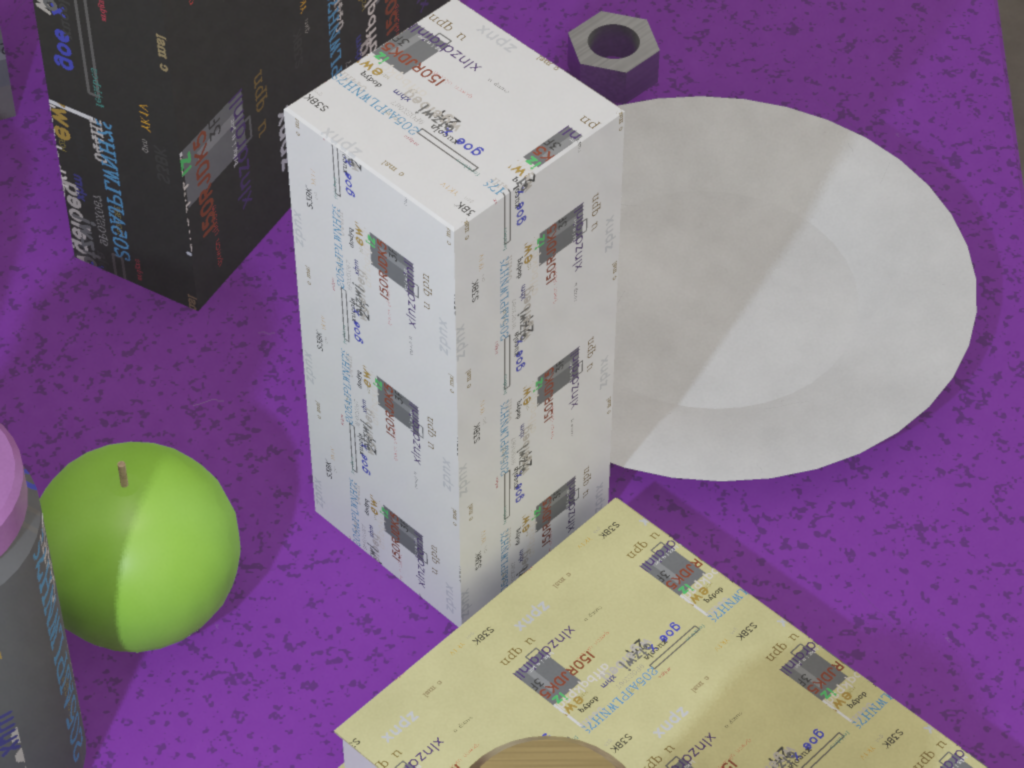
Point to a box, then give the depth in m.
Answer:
(457, 302), 0.825 m

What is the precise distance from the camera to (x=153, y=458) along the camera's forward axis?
912 mm

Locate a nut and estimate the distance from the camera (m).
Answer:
(614, 43), 1.126 m

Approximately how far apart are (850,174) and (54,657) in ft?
1.248

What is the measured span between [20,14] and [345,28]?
0.542 ft

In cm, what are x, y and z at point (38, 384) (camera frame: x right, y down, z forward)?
(-16.9, 0.0, 101.5)

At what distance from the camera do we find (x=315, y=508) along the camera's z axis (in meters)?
0.974

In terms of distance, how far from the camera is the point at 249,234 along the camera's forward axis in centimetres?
105.0

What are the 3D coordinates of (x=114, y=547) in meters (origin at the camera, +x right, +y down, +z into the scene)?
(-0.125, 0.051, 0.892)

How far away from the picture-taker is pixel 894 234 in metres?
1.050

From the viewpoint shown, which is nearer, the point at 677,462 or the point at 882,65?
the point at 677,462

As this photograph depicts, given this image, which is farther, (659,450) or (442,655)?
(659,450)

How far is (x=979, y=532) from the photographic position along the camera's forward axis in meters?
0.971

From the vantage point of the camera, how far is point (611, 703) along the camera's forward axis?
2.940 ft

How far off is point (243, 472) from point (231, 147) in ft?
0.385

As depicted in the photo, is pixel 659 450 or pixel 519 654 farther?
pixel 659 450

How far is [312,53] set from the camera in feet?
3.410

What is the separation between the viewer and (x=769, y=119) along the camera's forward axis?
42.81 inches

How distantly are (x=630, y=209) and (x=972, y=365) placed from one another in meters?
0.142
